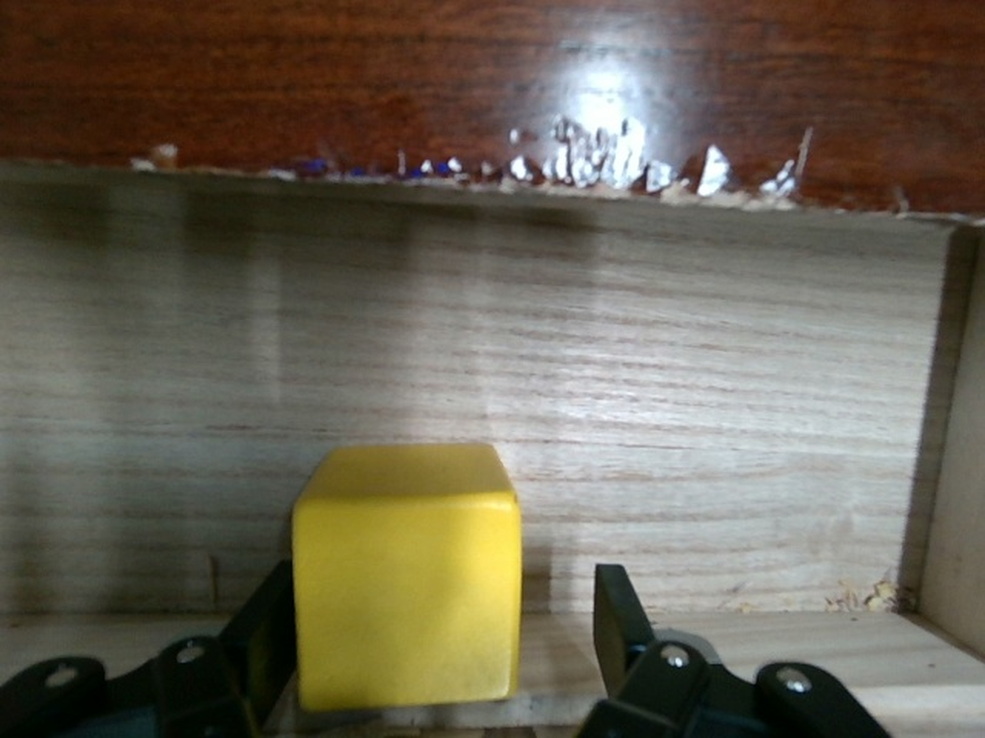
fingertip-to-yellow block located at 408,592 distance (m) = 0.041
